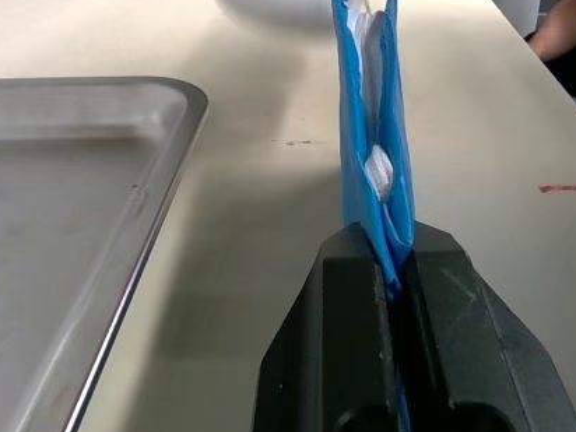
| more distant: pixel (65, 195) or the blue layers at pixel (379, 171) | pixel (65, 195) |
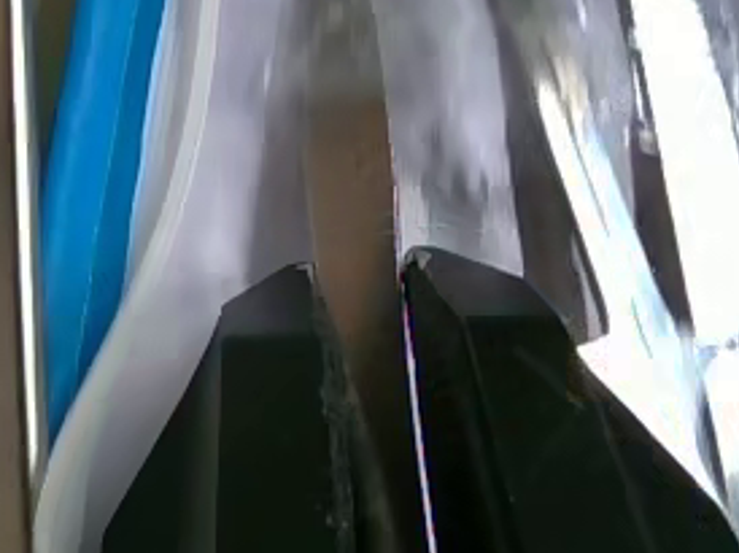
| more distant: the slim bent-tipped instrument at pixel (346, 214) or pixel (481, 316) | slim bent-tipped instrument at pixel (346, 214) |
